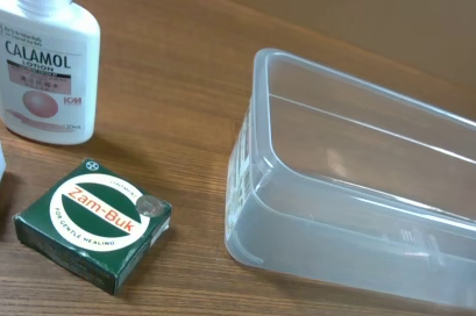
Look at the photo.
Looking at the dark green Zam-Buk box @ (94, 224), how wide is it in cm? Roughly is fine. Answer: 7
Calculate the distance from the container @ (335, 152) to the dark green Zam-Buk box @ (94, 224). (in cm) Roughly is fine. Answer: 21
